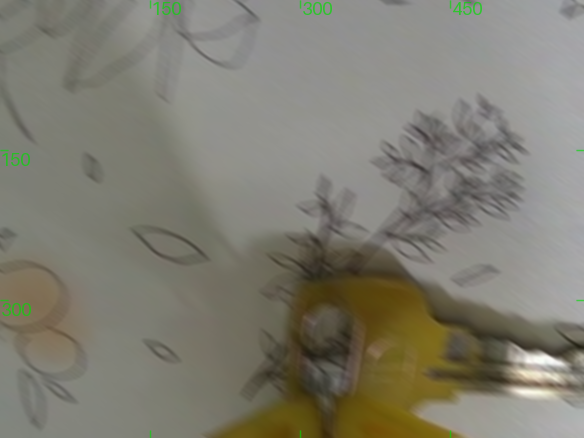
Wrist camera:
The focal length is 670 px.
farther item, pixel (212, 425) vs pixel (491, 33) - pixel (212, 425)
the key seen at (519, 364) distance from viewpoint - 9.6 centimeters
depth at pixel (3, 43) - 8.6 centimeters
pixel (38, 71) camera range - 8.7 centimeters
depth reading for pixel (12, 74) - 8.8 centimeters
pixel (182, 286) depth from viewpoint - 9.8 centimeters
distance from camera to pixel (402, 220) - 9.0 centimeters
